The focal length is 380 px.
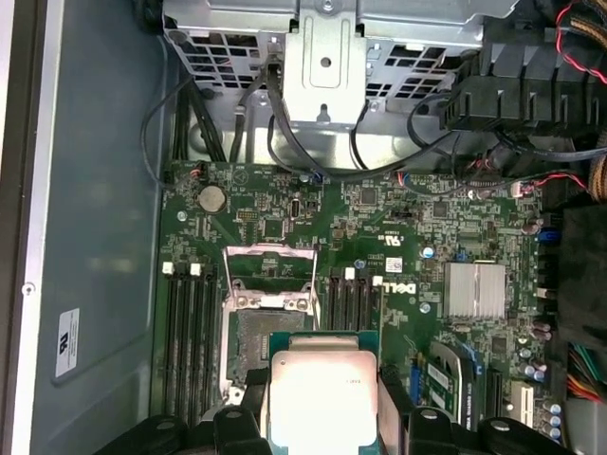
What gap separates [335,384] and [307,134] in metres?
0.218

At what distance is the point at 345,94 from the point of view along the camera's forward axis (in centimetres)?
21.9

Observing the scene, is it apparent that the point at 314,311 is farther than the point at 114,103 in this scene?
Yes

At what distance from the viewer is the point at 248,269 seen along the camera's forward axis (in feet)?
0.966

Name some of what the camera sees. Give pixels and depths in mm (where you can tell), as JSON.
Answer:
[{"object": "open motherboard socket", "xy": [266, 328]}, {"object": "cpu", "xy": [321, 393], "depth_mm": 149}, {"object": "finned heat sink", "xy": [473, 289], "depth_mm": 288}]

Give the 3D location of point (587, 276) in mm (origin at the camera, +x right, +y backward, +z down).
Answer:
(191, -248, 30)

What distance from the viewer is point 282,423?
150mm

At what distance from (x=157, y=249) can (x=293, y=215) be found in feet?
0.357

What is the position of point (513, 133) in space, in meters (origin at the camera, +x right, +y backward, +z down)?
(0.146, -0.256, -0.068)

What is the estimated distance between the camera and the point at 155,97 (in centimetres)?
27.5

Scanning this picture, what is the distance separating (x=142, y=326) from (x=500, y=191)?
0.297 metres

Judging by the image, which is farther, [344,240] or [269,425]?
[344,240]

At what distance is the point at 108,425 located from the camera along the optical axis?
0.232m

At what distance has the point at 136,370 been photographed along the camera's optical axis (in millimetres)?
267

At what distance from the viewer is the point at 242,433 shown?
9.3 centimetres

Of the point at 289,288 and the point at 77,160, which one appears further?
the point at 289,288

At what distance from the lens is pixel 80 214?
0.187m

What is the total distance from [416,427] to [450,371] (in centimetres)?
15.9
